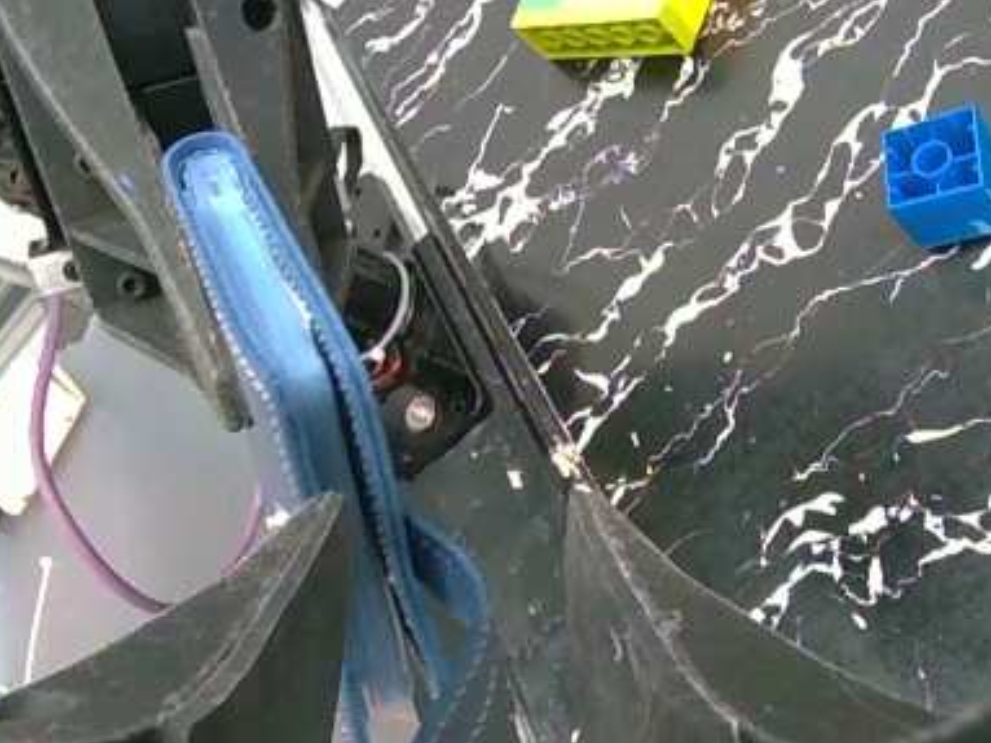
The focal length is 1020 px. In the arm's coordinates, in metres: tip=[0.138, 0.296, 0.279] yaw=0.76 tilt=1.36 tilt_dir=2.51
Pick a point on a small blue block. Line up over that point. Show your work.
Small blue block: pixel (945, 179)
Spot straight below the gripper: (976, 696)
Offset right in the image ≈ 0.033 m (measured parallel to the ground, though from here the point appears left of the landing spot)
Offset up in the image ≈ 0.167 m
Image right, in the arm's axes = (cos(yaw), sin(yaw)) = (cos(0.76), sin(0.76)) = (0.725, 0.689)
Image up, in the arm's axes = (-sin(yaw), cos(yaw)) = (-0.689, 0.725)
Move = offset right × image right + offset up × image up = 0.033 × (0.725, 0.689) + 0.167 × (-0.689, 0.725) = (-0.091, 0.144) m
New position = tip + move = (0.138, 0.296) + (-0.091, 0.144) = (0.047, 0.440) m
Length of the move = √((-0.091)² + 0.144²) = 0.170 m
Already lined up (within 0.02 m)? 0.170 ≥ 0.02, so no
